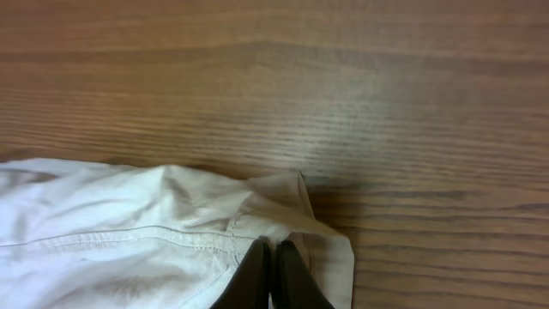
**Question:** Please report the distance between the lens and the spot at pixel x=25, y=38. Roughly is fine.
**Answer:** 269 mm or so.

**Question:** Please report the distance between the lens and the spot at pixel x=184, y=241. Roughly is fine.
**Answer:** 220 mm or so.

**Question:** Please report the distance between the lens and the spot at pixel x=531, y=62. Roughly is fine.
**Answer:** 178 mm or so.

**Question:** Please report the distance between the lens and the spot at pixel x=126, y=86. Roughly is fine.
**Answer:** 243 mm or so.

**Question:** Please report the distance between the lens and the spot at pixel x=534, y=237. Roughly is fine.
**Answer:** 174 mm or so.

